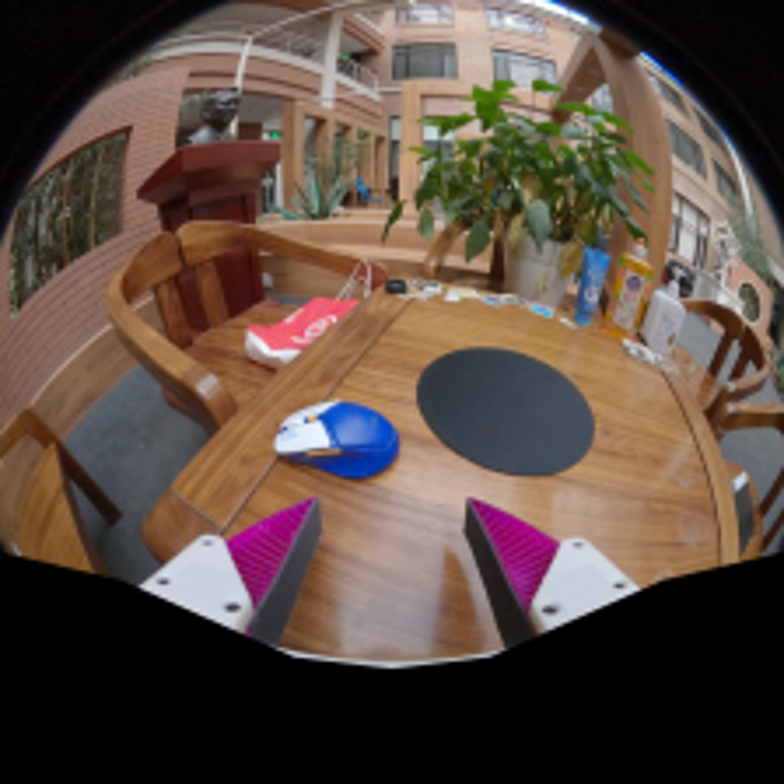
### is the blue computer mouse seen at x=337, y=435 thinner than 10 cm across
Yes.

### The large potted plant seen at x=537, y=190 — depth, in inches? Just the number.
28.7

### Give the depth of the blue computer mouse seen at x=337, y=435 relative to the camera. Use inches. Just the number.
9.4

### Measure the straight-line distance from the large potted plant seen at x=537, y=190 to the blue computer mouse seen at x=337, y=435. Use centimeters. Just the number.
96.7

